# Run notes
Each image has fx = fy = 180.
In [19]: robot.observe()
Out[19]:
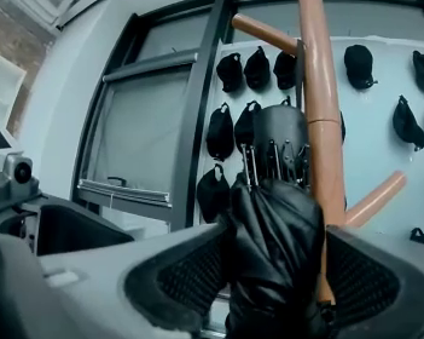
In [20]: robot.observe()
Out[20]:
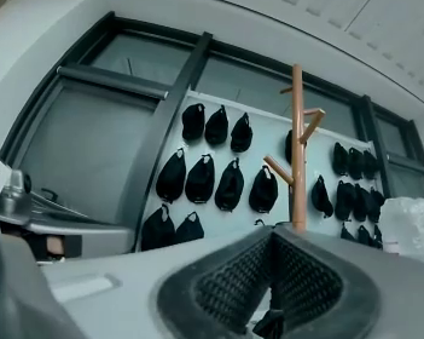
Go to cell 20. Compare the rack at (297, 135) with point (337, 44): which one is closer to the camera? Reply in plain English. That's the rack at (297, 135).
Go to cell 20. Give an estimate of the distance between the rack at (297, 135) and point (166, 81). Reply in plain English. Straight line: 1.170 metres.
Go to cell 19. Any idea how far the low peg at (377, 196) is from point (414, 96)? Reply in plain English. Best guess: 0.934 metres.
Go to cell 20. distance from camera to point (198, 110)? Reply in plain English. Approximately 1.090 metres.
